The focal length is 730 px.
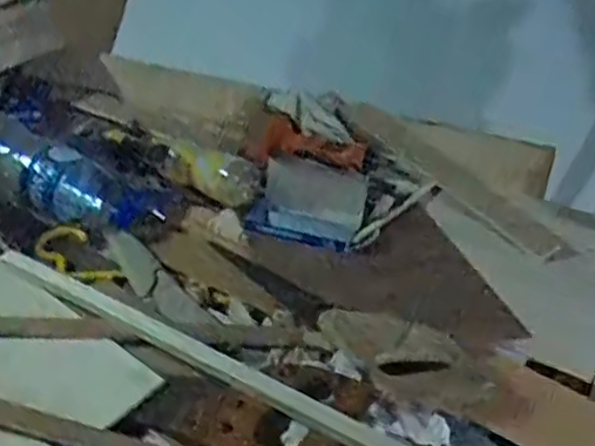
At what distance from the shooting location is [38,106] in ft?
4.29

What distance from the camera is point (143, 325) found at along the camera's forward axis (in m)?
0.69

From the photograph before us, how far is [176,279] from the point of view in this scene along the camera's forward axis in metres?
0.84

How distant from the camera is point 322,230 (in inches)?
35.02

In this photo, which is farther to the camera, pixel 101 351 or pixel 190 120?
pixel 190 120

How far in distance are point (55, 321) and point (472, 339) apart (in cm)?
47.2

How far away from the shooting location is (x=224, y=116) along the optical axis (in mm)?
1232

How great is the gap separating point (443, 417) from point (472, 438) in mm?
33

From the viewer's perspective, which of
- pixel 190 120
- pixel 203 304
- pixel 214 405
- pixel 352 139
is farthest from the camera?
pixel 190 120

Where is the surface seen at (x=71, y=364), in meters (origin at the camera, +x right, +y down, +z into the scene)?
(-0.215, 0.134, 0.689)

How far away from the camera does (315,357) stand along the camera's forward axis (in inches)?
27.75

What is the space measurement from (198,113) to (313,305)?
58.8 cm

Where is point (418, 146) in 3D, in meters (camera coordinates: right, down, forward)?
(0.183, -0.116, 1.117)

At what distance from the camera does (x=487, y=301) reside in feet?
2.85

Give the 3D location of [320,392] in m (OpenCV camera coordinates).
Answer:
(0.021, 0.152, 0.656)

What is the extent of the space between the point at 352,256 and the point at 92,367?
0.35m

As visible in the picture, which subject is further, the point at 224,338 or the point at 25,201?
the point at 25,201

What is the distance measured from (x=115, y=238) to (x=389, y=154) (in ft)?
1.41

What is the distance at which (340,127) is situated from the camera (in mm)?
1118

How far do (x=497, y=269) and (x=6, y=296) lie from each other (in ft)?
2.12

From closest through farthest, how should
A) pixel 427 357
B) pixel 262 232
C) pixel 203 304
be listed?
pixel 427 357 < pixel 203 304 < pixel 262 232

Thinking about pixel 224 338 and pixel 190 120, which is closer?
pixel 224 338

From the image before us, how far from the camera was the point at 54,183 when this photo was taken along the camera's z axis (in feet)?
3.08
